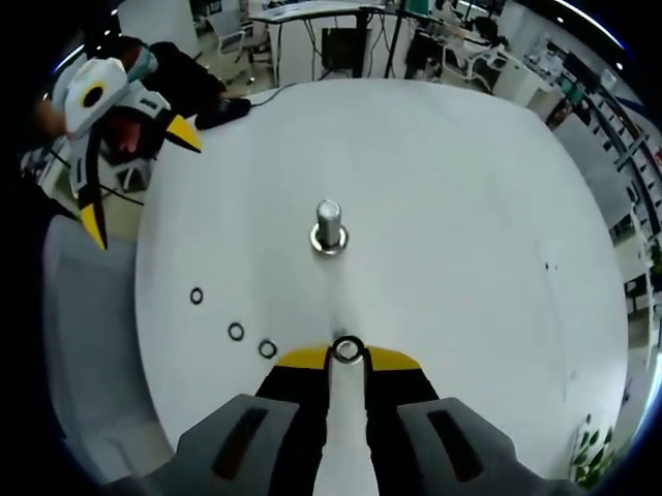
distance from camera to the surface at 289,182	9.9in
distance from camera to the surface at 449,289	8.3in
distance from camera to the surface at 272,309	7.8in
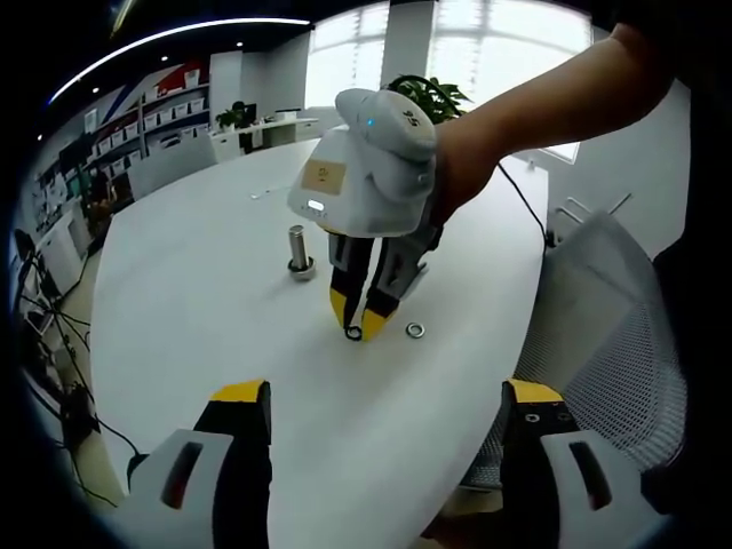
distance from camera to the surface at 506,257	14.8in
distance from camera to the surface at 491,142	5.5in
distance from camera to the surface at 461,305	11.1in
